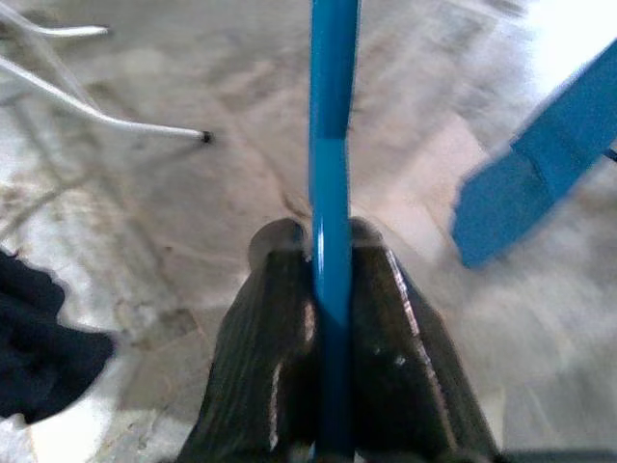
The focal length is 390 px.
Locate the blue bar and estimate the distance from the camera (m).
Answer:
[334,193], 0.071 m

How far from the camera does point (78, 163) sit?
916 millimetres

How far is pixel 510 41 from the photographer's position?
3.752 feet

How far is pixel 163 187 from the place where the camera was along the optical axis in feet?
2.902

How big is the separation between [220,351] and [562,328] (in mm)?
852

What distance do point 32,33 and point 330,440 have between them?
4.136 feet

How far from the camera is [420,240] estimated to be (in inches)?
32.25

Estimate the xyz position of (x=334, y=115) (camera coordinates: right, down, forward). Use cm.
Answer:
(0.5, -2.0, 7.1)

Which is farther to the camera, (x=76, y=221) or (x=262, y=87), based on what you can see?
(x=262, y=87)

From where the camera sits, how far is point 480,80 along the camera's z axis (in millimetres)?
1058

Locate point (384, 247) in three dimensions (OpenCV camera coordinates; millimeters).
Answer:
(14, 4, 74)

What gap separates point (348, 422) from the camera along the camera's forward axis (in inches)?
2.42

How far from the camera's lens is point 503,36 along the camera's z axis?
3.794 ft

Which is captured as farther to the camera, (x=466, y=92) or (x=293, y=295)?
(x=466, y=92)

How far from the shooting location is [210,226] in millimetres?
840

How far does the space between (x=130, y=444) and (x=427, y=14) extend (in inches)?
52.56

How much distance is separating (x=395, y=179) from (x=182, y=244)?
1.603 ft
